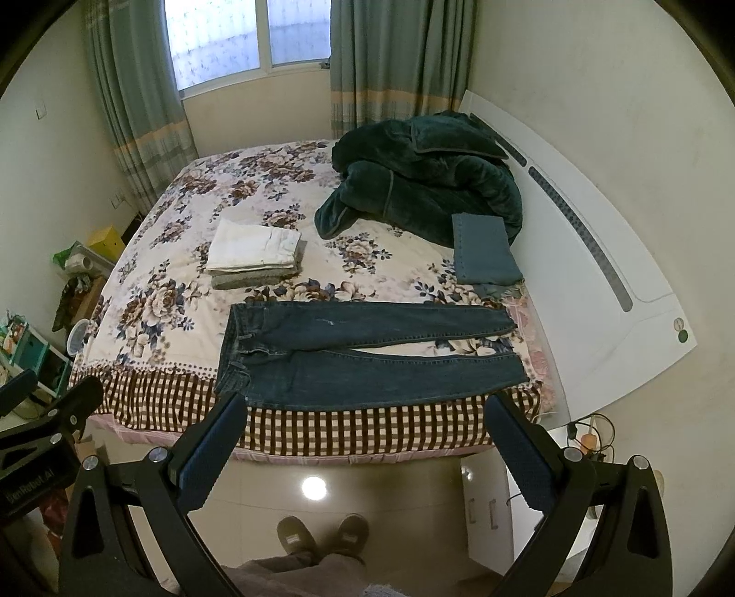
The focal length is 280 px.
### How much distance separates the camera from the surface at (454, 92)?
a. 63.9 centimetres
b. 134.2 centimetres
b

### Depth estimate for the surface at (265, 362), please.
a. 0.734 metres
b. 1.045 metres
a

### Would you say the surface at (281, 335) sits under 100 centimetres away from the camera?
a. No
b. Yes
b

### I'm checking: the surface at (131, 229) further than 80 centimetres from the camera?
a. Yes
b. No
a

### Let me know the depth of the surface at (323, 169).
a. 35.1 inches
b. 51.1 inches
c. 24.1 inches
b

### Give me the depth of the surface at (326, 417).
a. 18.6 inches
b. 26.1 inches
b

